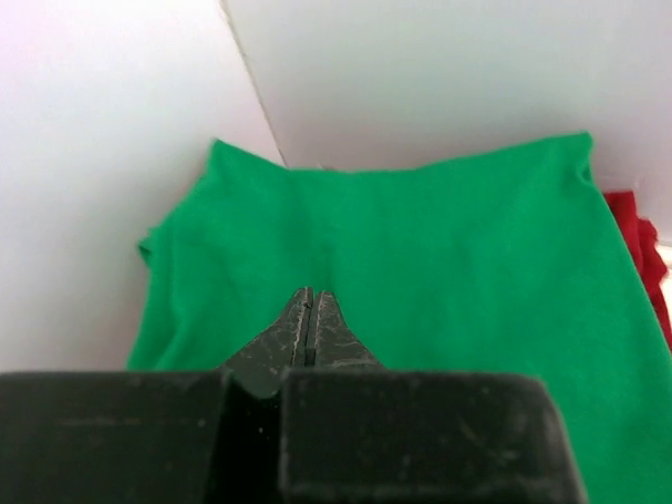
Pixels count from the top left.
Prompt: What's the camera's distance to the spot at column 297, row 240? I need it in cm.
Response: Roughly 20.8 cm

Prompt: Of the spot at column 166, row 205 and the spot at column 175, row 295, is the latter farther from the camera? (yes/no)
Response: No

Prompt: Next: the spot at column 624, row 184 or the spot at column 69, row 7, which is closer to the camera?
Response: The spot at column 69, row 7

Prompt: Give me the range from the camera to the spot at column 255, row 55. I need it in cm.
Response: Roughly 25.9 cm

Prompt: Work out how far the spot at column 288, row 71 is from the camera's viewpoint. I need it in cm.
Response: Roughly 25.9 cm

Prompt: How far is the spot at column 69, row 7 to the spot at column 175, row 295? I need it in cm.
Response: Roughly 12.2 cm

